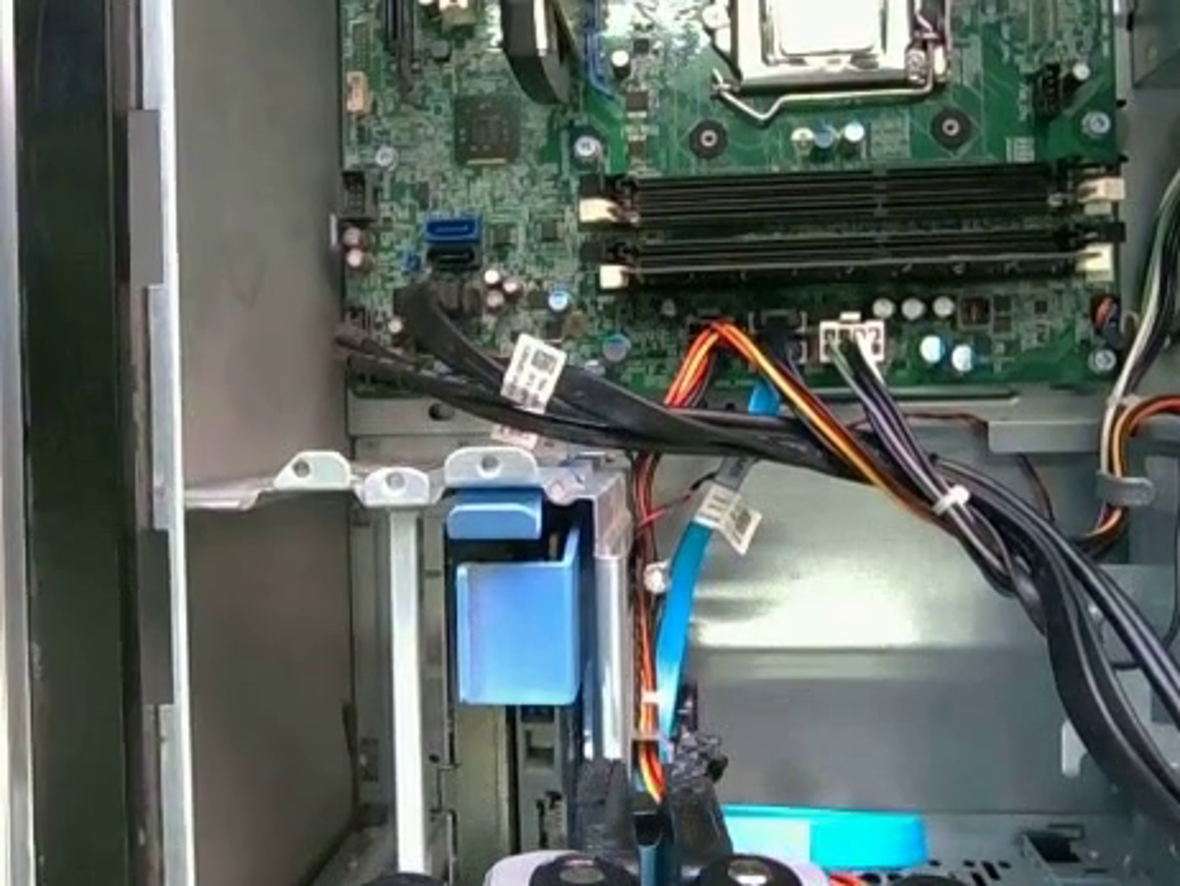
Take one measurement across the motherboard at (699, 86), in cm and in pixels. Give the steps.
True size ≈ 24.2 cm
Edge pixels: (346, 86), (1114, 86)
Apparent size = 1114 - 346 = 768 px
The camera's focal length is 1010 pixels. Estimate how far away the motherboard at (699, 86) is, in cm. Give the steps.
Depth = focal length × true size / apparent size = 1010 × 24.2 / 768 = 31.8 cm
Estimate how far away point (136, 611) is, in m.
0.181
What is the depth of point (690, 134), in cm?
32.0
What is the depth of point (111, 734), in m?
0.177
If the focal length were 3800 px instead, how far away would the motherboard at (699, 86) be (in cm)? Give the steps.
Depth = focal length × true size / apparent size = 3800 × 24.2 / 768 = 119.7 cm
